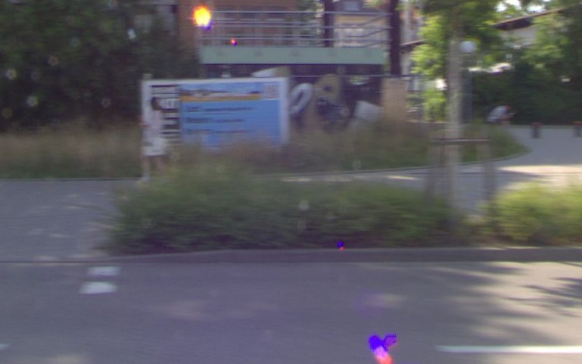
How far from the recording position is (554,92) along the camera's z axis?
4014 centimetres

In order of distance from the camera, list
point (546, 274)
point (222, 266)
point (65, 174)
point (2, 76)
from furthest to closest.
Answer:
point (2, 76) → point (65, 174) → point (222, 266) → point (546, 274)

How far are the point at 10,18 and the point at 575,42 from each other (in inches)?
1250

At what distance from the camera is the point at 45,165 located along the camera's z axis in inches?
622

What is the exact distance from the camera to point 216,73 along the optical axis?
18.5 metres

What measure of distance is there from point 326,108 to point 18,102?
12715 mm

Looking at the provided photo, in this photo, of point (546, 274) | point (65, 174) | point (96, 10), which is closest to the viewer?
point (546, 274)

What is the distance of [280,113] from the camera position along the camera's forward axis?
17.6 m

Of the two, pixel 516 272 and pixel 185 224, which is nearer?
pixel 516 272

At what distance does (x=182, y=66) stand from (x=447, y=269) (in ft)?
70.5

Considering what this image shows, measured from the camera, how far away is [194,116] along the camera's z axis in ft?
57.9

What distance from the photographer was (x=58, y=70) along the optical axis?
972 inches

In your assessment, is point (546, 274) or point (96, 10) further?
point (96, 10)

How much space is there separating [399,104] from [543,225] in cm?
1167

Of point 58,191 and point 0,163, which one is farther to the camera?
point 0,163

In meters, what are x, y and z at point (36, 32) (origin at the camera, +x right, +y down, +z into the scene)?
(-6.42, -3.63, 18.45)

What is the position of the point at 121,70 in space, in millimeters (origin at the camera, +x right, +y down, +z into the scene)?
(-5947, -3782, 25760)

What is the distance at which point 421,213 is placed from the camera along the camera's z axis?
8.80 m

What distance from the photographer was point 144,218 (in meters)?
8.35

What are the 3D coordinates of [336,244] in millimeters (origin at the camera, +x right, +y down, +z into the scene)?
(519, 680, 8590)

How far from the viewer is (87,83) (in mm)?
24406

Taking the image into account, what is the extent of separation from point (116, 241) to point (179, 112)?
940 centimetres

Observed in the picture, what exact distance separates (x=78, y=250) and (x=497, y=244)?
15.8 feet
